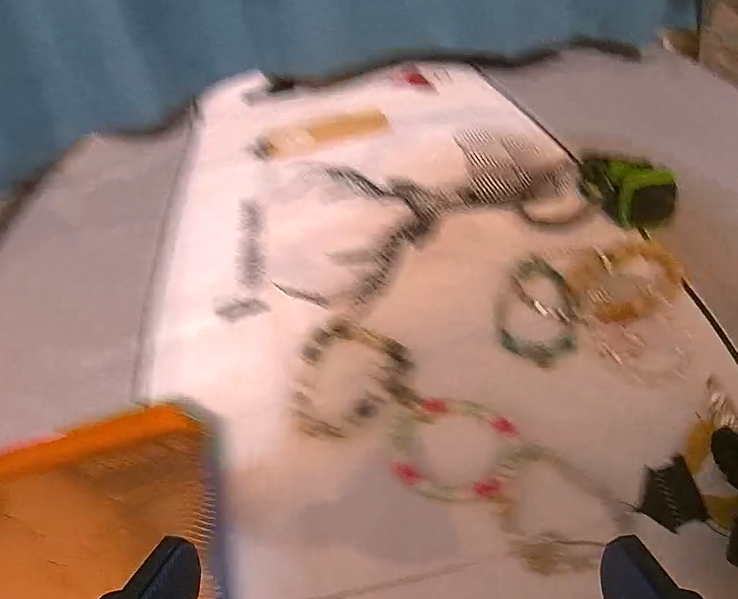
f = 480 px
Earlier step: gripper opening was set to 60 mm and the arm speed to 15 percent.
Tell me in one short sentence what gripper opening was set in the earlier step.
The gripper opening was set to 60 mm.
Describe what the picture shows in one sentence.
A blurry view from above shows several beaded bracelets and other small items spread over a white surface, with an orange container at the lower left and a blue curtain behind.
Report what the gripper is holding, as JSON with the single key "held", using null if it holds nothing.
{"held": null}
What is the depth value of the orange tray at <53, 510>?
Estimated at 0.203 metres.
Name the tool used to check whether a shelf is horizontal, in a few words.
A spirit level
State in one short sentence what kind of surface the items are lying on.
They are lying on a flat, white surface.
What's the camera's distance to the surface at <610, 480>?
0.171 metres.
